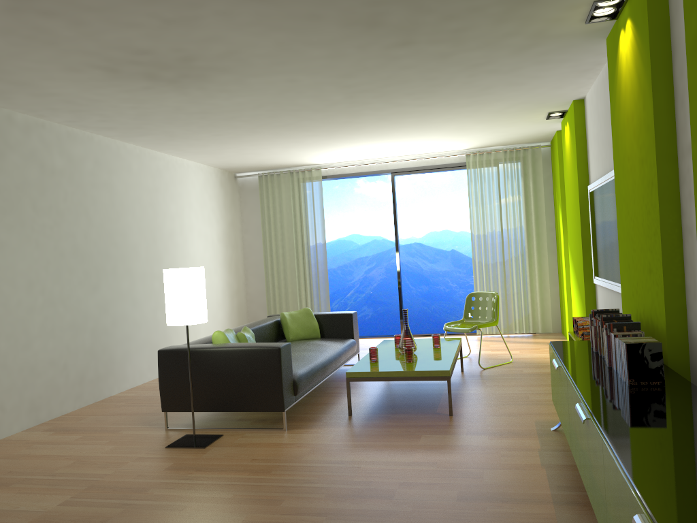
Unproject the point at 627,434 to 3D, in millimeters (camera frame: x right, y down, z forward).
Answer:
(959, 596, 2078)

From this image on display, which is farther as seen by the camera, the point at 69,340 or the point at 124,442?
the point at 69,340

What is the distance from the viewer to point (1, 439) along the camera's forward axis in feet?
15.4

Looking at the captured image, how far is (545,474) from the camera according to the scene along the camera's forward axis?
329 centimetres

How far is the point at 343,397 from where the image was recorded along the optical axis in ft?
17.6

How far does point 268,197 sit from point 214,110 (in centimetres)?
381

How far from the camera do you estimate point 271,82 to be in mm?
4693

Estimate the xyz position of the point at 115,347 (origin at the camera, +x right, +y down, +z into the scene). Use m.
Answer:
(-2.38, 0.88, 6.17)

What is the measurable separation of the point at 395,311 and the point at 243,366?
425 inches

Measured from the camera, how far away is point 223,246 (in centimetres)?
877

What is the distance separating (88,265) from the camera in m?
5.84

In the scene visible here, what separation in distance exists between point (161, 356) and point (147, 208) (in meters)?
2.76

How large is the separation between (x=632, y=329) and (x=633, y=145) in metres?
1.14

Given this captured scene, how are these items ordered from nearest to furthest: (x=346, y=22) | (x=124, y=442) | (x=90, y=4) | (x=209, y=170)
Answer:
1. (x=90, y=4)
2. (x=346, y=22)
3. (x=124, y=442)
4. (x=209, y=170)

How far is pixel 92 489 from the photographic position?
3.49 metres

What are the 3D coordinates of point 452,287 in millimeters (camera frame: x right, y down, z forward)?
(2553, 645, 14846)

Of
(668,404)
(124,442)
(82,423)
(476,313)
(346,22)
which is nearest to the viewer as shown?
(668,404)

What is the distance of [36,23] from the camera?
3.31 meters

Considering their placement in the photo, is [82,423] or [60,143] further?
[60,143]

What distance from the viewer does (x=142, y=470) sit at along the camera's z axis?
377cm

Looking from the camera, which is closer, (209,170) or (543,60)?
(543,60)

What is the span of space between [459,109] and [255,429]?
3630 mm

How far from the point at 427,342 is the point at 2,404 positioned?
3.74 m
